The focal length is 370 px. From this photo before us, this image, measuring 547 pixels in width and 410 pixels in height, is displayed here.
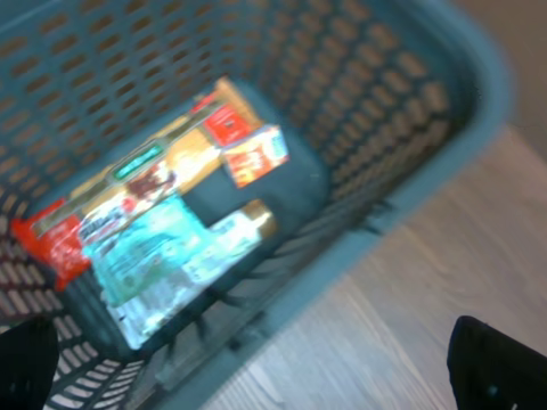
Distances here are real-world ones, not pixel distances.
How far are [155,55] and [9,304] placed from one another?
272 mm

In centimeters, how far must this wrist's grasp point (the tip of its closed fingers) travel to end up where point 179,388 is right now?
11.7

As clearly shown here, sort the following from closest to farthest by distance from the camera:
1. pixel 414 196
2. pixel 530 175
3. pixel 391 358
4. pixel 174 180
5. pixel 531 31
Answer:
1. pixel 414 196
2. pixel 174 180
3. pixel 391 358
4. pixel 531 31
5. pixel 530 175

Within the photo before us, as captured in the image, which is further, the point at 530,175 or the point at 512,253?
the point at 530,175

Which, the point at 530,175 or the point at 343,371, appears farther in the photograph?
the point at 530,175

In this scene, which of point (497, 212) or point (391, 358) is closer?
point (391, 358)

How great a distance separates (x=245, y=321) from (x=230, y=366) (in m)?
0.025

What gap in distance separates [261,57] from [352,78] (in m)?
0.135

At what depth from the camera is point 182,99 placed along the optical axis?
47.0 cm

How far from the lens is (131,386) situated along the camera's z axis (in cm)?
32.3

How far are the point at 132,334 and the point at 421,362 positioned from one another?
359 millimetres

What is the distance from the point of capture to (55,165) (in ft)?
1.306

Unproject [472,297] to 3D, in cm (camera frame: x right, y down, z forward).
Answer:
(27.0, 12.7, 52.2)

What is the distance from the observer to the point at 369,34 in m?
0.336

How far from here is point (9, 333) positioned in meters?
0.076

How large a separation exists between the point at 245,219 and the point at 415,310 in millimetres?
263

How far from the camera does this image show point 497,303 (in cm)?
52.6

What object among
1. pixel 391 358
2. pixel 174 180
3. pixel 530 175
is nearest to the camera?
pixel 174 180

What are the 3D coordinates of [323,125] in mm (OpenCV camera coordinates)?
(60, -97, 461)

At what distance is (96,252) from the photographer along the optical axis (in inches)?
15.53

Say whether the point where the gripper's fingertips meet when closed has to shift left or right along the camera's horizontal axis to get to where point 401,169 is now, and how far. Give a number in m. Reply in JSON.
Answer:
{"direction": "right", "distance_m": 0.109}

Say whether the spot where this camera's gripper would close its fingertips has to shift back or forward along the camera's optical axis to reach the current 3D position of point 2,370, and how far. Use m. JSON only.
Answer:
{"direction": "back", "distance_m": 0.025}

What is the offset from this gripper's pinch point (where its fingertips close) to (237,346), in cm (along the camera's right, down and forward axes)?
(-1.2, 4.2, 10.2)

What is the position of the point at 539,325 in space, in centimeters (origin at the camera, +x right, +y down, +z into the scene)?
(36.2, 16.4, 52.7)

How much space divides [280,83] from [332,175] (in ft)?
0.444

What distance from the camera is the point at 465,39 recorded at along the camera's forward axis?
0.281 meters

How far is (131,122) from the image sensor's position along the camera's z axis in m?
0.435
